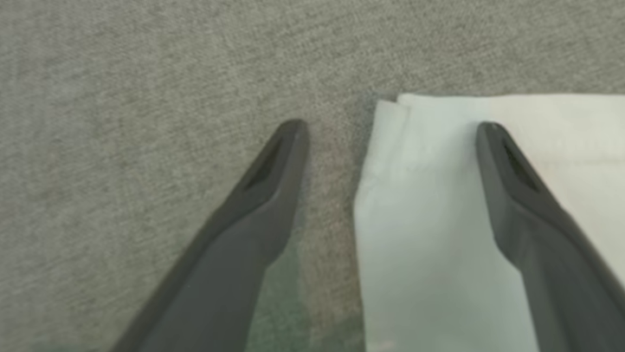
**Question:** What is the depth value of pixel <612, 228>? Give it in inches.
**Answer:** 3.6in

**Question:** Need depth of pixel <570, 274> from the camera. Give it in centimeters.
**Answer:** 6.3cm

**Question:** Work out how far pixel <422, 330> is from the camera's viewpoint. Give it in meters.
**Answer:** 0.097m

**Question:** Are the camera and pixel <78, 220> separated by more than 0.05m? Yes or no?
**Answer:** yes

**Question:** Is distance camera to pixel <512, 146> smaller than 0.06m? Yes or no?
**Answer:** no

